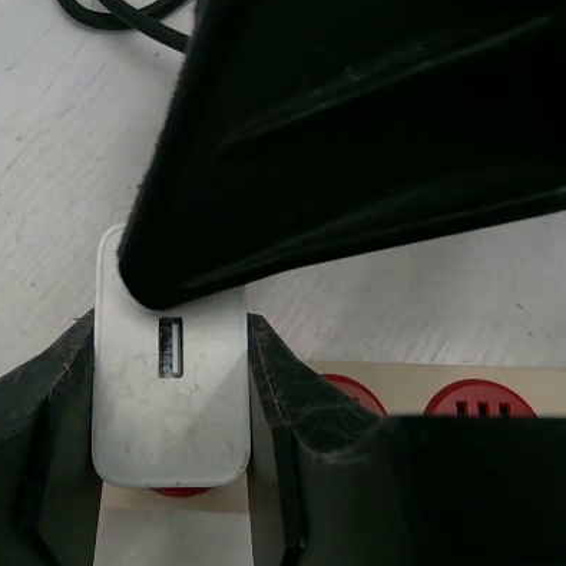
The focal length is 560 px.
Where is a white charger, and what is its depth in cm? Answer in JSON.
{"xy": [171, 379], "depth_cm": 11.3}
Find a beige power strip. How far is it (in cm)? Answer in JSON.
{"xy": [403, 387], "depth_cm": 20.0}
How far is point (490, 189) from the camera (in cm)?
8.4
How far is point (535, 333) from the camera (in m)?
0.204
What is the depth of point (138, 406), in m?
0.112
